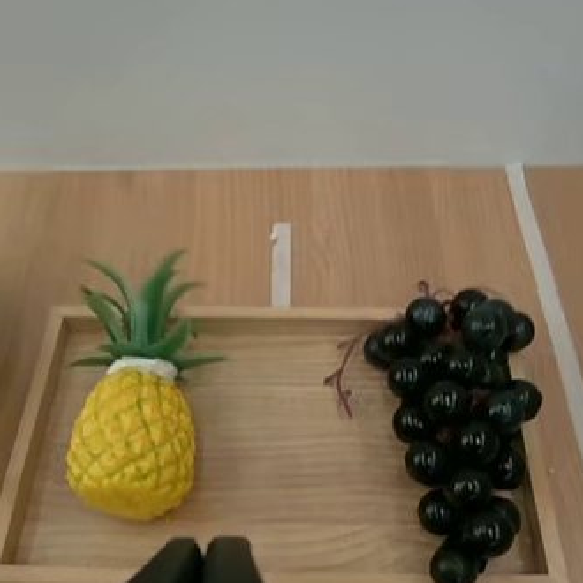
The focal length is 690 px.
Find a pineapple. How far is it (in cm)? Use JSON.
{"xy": [131, 453], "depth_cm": 29.2}
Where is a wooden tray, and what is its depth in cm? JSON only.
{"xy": [301, 479], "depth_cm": 34.5}
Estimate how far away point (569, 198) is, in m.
0.467
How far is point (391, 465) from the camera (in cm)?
34.8
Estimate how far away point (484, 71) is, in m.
0.427
